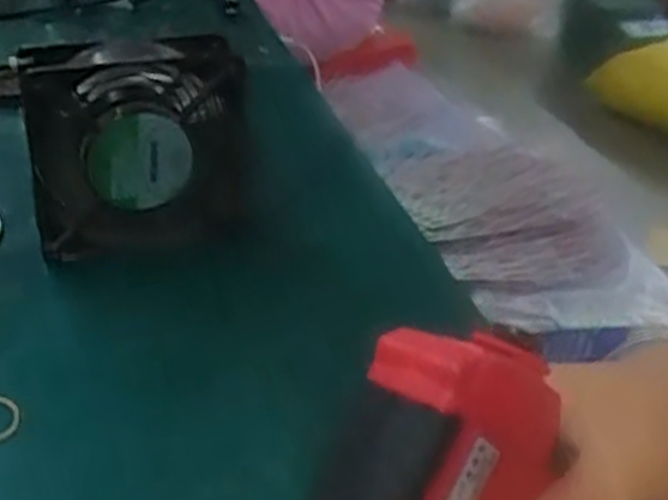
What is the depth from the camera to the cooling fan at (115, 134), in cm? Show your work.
Edge pixels: (26, 135), (246, 135)
True span across the line of sight ≈ 12.9 cm
Span in pixels = 246 − 26 = 220 px
Focal length ≈ 860 px
Depth = focal length × true span / span in pixels = 860 × 12.9 / 220 = 50.4 cm
